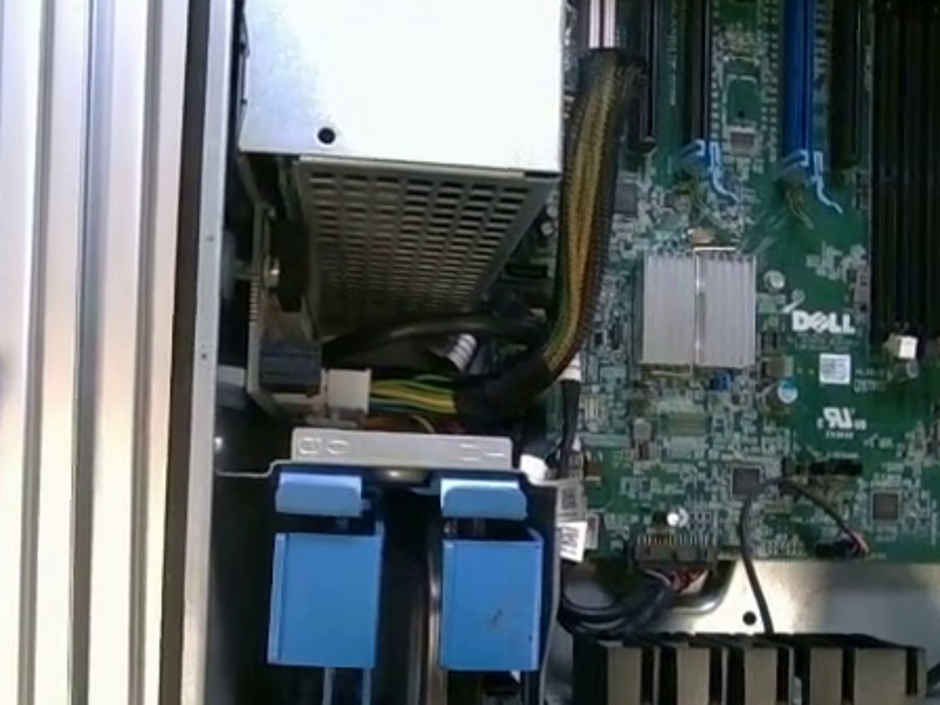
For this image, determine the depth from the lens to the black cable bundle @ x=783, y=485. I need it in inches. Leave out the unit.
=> 12.3
